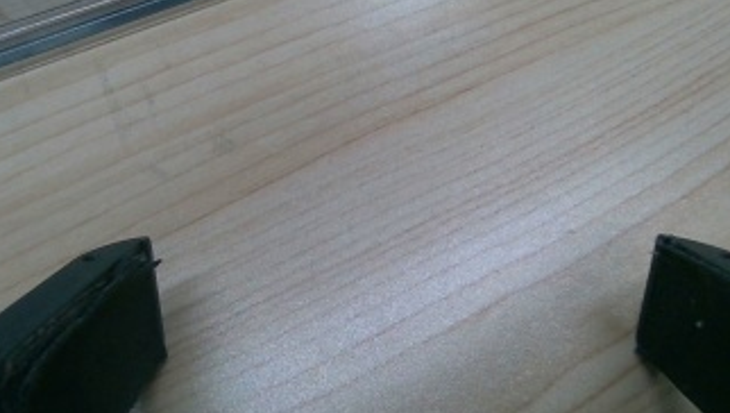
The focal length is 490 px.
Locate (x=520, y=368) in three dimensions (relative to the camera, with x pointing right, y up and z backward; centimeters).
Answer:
(3.0, -3.1, -9.3)

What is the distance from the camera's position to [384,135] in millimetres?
119

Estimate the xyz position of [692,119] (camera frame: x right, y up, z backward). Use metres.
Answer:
(0.080, 0.021, -0.123)

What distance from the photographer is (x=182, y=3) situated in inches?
5.44

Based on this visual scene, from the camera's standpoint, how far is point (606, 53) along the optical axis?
0.13 meters

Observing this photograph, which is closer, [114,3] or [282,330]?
[282,330]

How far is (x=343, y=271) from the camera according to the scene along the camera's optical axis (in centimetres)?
10.2

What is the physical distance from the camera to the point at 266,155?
0.378 ft

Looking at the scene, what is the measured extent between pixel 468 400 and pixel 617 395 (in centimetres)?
2.8

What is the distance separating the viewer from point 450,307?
0.325ft

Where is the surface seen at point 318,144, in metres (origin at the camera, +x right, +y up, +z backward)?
(-0.011, 0.015, -0.117)

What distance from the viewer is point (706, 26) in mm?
139

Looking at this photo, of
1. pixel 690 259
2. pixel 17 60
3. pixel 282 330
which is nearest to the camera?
pixel 690 259

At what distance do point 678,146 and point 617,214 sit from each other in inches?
1.03

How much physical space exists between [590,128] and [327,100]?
0.211ft

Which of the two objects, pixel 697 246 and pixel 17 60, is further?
pixel 17 60

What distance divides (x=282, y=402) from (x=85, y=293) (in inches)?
1.62

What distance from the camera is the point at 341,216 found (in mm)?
108

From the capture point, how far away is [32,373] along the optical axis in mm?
55

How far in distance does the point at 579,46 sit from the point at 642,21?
22mm

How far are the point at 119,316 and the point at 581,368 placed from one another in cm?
8.3

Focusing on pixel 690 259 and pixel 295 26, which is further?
pixel 295 26

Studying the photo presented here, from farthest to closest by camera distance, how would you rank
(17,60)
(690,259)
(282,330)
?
(17,60), (282,330), (690,259)
